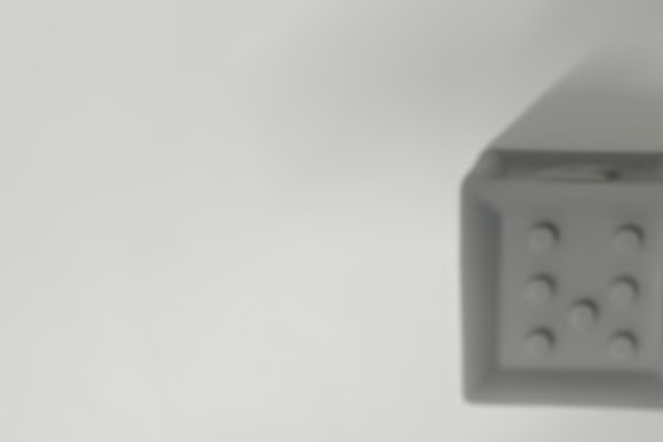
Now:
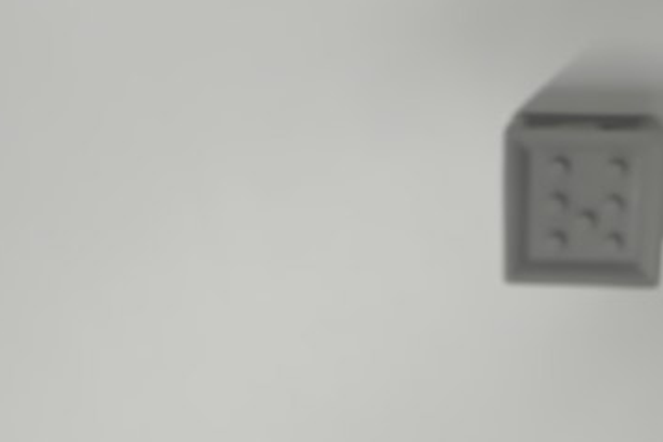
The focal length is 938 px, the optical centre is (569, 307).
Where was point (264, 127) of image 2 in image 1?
[133, 171]
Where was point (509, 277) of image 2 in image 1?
[472, 397]
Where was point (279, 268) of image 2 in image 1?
[162, 363]
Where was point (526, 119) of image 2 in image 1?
[497, 161]
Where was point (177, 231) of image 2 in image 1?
[19, 314]
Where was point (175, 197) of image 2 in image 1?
[14, 269]
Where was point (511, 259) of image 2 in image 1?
[475, 369]
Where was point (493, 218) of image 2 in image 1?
[456, 293]
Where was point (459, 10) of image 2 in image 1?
[403, 6]
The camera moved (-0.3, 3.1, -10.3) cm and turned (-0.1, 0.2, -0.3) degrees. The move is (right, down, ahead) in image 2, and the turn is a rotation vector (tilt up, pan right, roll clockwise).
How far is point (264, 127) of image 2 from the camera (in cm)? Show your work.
Match in image 1: (133, 171)
Lens distortion: small
Corrected for the turn = (133, 171) rotated by (0.1, -0.2, 0.3) degrees = (130, 167)
Disparity in x = 130 - 264 = -134 px
Pixels from centre = 130 - 569 = -439 px
Depth = (focal length * move right - pixels from centre * move ahead) / disparity = (938 * (-0.3) - (-439) * (-10.3)) / (-134) = (-281.4 - 4521.7) / (-134) = -4803.1 / (-134) = 35.8 cm
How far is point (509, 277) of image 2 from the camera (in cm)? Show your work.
Match in image 1: (472, 397)
Lens distortion: small
Corrected for the turn = (472, 397) rotated by (0.1, -0.2, 0.3) degrees = (468, 395)
Disparity in y = 395 - 277 = 118 px
Pixels from centre = 395 - 307 = 88 px
Depth = (focal length * move down - pixels from centre * move ahead) / disparity = (938 * 3.1 - 88 * (-10.3)) / 118 = (2907.8 - (-906.4)) / 118 = 3814.2 / 118 = 32.3 cm
